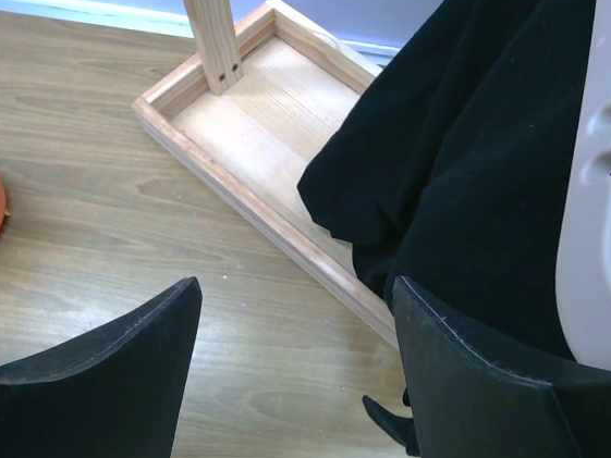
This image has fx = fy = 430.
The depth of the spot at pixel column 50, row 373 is 7 centimetres.
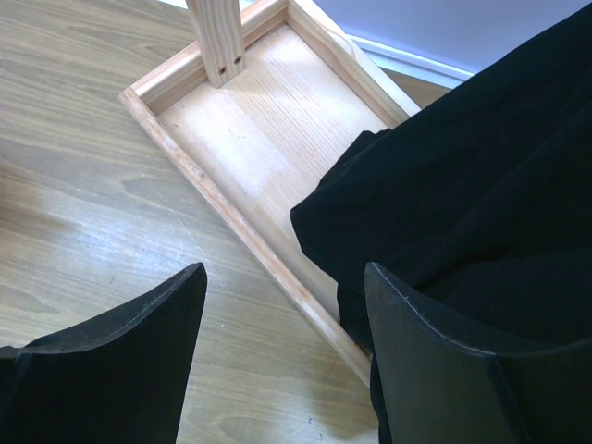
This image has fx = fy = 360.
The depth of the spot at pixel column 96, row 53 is 43 centimetres.
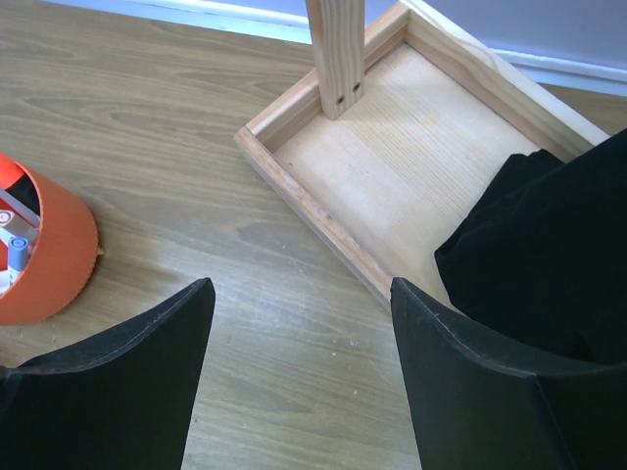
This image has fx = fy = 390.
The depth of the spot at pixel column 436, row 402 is 9 centimetres.
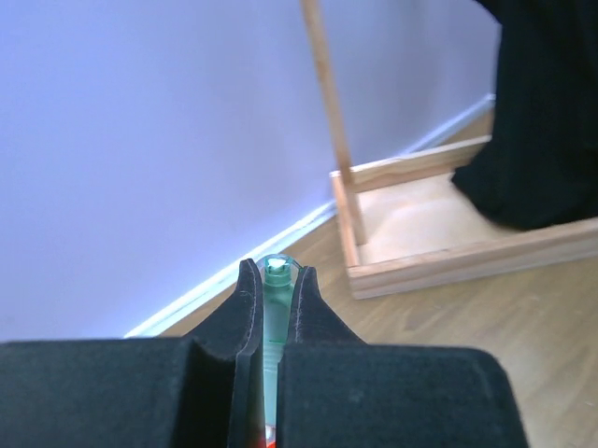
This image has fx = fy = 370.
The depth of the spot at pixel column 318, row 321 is 9 centimetres.
